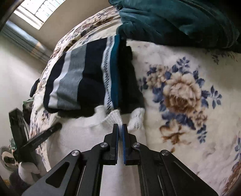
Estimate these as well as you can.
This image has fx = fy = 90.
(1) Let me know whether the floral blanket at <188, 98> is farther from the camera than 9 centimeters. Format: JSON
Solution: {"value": true}
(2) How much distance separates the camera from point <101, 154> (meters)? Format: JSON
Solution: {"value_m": 0.070}
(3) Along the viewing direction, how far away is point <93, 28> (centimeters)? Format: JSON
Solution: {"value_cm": 43.6}
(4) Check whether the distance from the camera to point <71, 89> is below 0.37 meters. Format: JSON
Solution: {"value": true}
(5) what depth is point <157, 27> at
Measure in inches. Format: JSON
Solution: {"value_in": 7.9}
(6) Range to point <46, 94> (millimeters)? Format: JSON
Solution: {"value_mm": 223}
